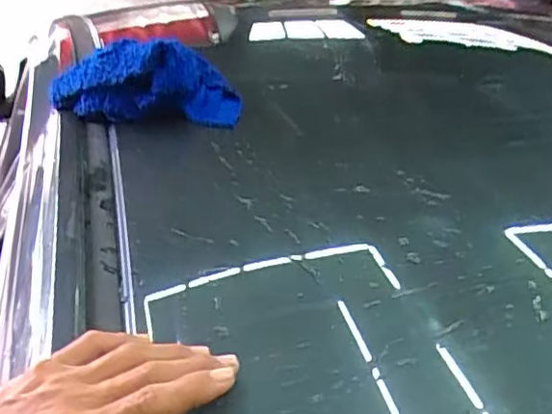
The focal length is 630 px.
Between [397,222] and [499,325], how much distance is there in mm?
130

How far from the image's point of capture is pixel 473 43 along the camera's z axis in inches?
66.00

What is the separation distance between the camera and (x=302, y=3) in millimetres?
1492

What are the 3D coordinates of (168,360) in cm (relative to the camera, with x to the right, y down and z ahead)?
(-6.5, 9.2, 37.4)

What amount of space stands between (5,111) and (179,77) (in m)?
1.303

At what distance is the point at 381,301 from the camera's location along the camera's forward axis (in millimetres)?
462

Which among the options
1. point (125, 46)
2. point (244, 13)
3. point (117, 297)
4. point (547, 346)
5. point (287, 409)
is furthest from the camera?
point (244, 13)

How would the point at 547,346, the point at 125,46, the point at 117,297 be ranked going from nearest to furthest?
the point at 547,346 → the point at 117,297 → the point at 125,46

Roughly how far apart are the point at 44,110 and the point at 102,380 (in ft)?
1.659

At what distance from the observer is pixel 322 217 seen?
1.864 feet

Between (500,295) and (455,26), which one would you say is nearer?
(500,295)

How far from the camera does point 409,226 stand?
0.538 m

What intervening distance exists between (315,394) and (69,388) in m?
0.150

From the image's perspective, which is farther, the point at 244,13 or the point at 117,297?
the point at 244,13

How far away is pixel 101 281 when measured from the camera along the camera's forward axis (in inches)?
19.72

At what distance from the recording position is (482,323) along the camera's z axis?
45.1 cm

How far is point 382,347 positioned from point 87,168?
35.0cm

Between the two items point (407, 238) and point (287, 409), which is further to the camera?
point (407, 238)

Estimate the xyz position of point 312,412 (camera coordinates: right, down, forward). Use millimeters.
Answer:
(22, 127, 389)

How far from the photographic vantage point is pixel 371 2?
169.4 cm

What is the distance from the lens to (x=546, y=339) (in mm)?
441

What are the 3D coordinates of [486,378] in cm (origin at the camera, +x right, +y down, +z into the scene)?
(13.4, 11.0, 40.7)

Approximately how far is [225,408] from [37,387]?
4.53 inches
